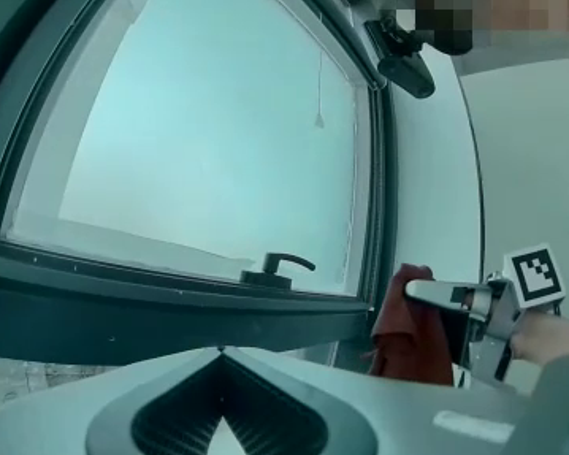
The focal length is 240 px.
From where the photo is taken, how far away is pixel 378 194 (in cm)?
74.7

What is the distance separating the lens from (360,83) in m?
0.814

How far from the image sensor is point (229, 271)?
381mm

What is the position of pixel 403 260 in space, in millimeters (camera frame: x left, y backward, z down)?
(-371, -748, 99)

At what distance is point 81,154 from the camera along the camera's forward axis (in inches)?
8.26

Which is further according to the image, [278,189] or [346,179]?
[346,179]

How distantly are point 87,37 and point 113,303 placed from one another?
1.119ft

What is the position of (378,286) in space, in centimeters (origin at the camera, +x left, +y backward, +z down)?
(-28.0, -71.5, 16.9)

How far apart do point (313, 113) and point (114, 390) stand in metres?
0.659

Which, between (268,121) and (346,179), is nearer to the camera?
(268,121)

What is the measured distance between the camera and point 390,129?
800 mm

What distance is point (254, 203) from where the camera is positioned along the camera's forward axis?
0.431 m

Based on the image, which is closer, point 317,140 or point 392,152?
point 317,140

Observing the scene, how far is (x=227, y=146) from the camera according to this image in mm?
386

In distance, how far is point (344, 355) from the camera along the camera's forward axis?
704 mm

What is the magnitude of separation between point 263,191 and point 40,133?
1.193 feet

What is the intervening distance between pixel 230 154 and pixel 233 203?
3.33 inches

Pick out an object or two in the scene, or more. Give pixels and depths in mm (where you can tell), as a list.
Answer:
- black window handle (273, 262)
- bottom bar (145, 309): 212 mm
- cloth (406, 338): 274 mm
